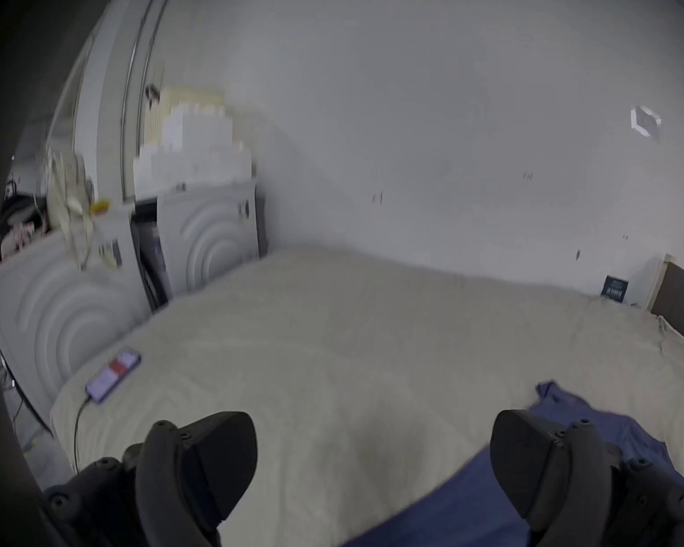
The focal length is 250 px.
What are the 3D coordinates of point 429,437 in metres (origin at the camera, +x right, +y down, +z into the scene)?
(0.135, 0.264, 0.327)

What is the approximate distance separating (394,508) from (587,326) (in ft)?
2.807

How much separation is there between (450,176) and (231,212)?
37.96 inches

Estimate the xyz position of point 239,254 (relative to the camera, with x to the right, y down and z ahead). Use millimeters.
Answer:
(-498, -97, 1159)

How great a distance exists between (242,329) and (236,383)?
182 millimetres

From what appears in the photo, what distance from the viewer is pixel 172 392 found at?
1.302 feet

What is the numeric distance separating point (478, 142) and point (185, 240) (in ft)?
3.995

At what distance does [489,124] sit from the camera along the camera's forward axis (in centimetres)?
80.0

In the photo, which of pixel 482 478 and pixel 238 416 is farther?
pixel 482 478

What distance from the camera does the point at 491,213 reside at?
0.931 metres

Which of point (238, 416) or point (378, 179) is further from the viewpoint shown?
point (378, 179)

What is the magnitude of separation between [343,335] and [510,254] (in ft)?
2.819

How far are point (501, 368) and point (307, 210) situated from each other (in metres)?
1.108

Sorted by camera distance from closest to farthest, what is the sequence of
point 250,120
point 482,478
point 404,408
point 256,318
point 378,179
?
1. point 482,478
2. point 404,408
3. point 256,318
4. point 378,179
5. point 250,120

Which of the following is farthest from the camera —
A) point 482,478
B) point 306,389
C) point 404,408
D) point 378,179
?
point 378,179

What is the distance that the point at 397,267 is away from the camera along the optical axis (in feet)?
3.381

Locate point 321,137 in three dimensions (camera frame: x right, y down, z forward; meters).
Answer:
(-0.113, -0.651, 1.102)

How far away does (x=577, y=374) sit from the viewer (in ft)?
1.280

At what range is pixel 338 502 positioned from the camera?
241 mm

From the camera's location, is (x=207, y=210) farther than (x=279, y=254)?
No

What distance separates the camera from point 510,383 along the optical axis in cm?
40.9

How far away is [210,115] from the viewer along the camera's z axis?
857mm

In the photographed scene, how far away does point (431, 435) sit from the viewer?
0.332 m
